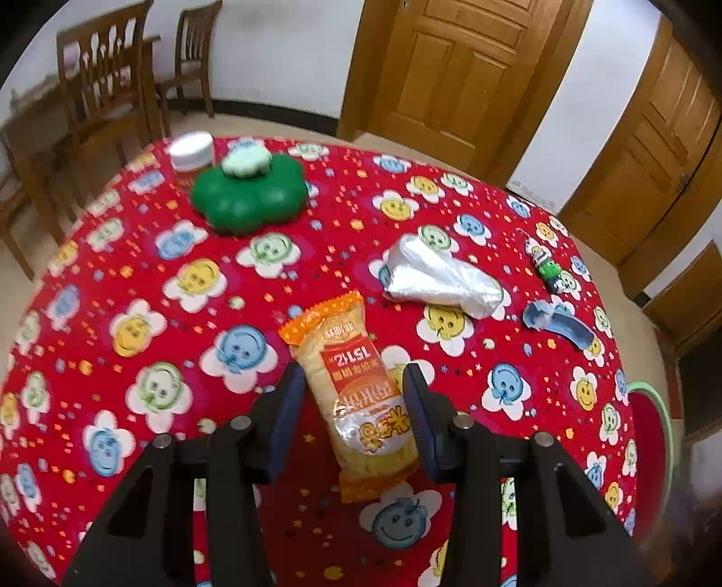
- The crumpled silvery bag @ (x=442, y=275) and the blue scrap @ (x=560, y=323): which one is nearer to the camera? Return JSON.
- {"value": "crumpled silvery bag"}
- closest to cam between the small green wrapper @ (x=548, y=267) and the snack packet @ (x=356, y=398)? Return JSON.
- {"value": "snack packet"}
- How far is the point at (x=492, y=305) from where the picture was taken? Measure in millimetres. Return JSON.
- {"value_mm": 155}
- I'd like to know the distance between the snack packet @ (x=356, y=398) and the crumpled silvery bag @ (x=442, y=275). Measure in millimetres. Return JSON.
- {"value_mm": 86}
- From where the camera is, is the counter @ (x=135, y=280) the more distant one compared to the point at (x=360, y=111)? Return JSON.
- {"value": false}
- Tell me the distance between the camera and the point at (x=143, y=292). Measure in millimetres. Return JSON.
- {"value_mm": 141}
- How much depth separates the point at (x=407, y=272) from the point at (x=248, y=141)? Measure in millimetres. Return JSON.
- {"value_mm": 99}
